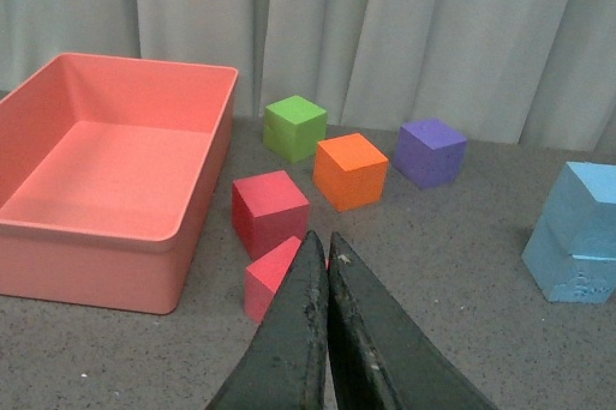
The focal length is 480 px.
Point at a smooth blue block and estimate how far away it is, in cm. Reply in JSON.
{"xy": [599, 211], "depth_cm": 39.7}
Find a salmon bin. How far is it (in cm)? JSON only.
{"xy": [71, 196], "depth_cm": 54.6}
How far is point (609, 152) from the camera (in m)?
0.707
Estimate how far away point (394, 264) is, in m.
0.488
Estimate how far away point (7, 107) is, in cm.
51.9
